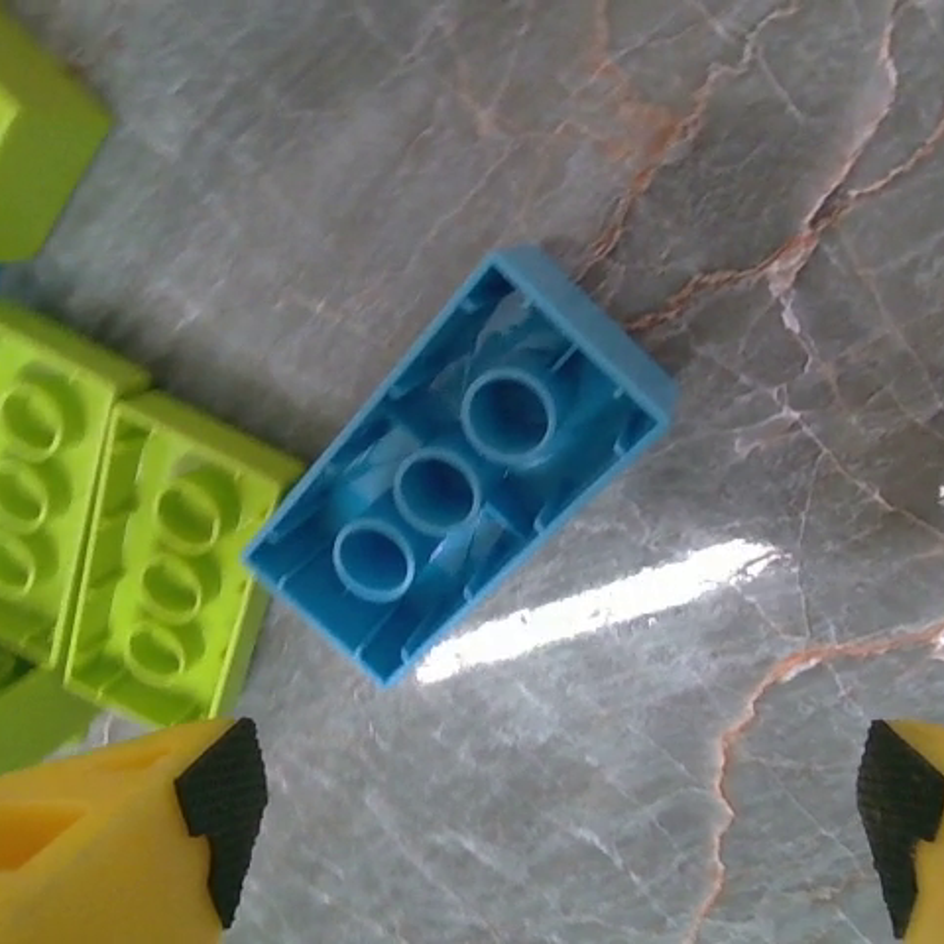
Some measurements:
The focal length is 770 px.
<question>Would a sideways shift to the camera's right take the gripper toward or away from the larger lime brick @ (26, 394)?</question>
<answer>away from</answer>
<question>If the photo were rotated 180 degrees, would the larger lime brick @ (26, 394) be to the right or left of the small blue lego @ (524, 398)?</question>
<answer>right</answer>
